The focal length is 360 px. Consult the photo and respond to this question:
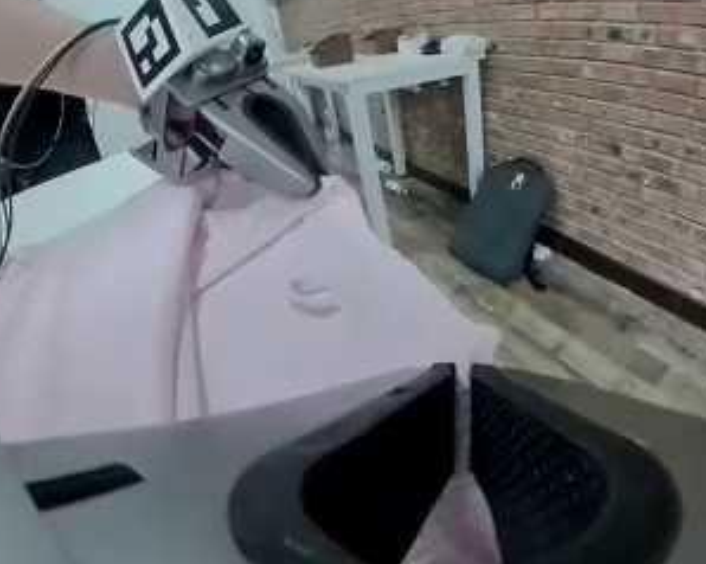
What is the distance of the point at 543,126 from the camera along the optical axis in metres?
1.024

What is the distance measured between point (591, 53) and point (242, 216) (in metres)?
1.054

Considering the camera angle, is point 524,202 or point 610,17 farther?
point 524,202

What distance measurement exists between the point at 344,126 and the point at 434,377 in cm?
298.6

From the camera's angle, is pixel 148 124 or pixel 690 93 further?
pixel 690 93

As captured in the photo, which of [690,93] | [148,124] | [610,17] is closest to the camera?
[148,124]

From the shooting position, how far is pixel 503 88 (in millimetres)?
1107

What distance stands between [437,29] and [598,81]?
32.76 inches

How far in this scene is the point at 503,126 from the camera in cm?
120.1

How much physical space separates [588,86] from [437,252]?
2.871ft

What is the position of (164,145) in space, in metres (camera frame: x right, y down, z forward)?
(-0.149, -0.096, 0.262)

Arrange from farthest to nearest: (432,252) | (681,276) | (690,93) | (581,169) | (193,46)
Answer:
(432,252), (581,169), (681,276), (690,93), (193,46)

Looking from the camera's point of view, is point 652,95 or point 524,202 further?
point 524,202

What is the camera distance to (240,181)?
301 millimetres

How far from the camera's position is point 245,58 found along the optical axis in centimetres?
25.4

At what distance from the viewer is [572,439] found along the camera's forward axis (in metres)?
0.066

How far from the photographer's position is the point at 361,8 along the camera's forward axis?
177.2 centimetres

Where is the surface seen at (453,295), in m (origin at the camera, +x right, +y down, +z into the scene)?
(0.352, 0.054, 1.255)

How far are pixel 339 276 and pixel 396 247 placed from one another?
137.2 cm

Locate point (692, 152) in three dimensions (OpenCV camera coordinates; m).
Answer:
(0.851, -0.293, 0.598)

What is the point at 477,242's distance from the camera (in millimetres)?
1286

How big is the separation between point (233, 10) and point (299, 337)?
250mm

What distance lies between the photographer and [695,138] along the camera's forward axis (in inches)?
22.54
